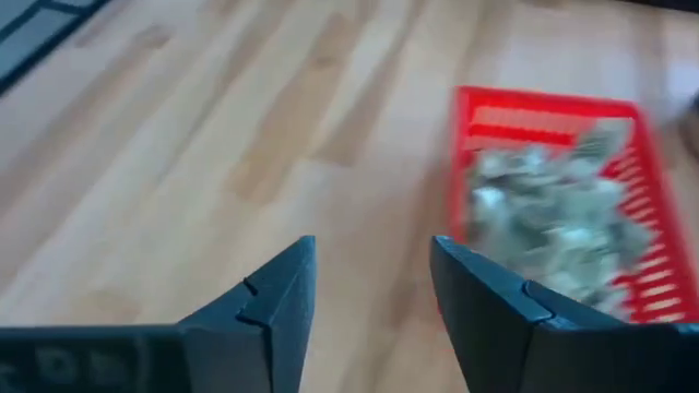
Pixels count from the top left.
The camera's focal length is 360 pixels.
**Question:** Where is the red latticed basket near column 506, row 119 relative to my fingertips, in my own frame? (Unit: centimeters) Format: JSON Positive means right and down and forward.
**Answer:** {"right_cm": 9.4, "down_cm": -2.0, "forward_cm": 14.0}

